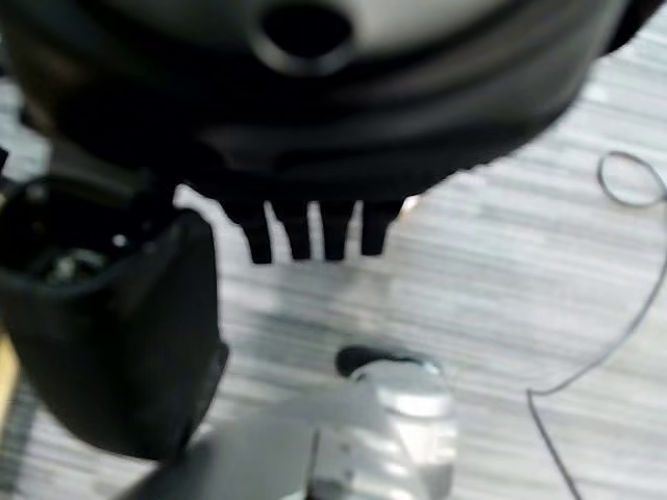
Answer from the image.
What's the 3D distance point x=521, y=401 to point x=454, y=268? [centimetres]
=> 25.4
What's the depth to point x=622, y=146? [centimetres]
=> 61.6
Between point x=622, y=146 and point x=512, y=324, what's the distance? [centimetres]
=> 42.6
Guess how far point x=512, y=324 is from the lens. [centimetres]
=> 56.1
Point x=454, y=268 vs point x=442, y=448, which is nearer the lens?
=> point x=442, y=448
Q: distance between point x=446, y=404 and point x=442, y=448? [centimetres]
=> 3.9
How far from the camera would you say point x=446, y=404 is? [centimetres]
=> 30.4
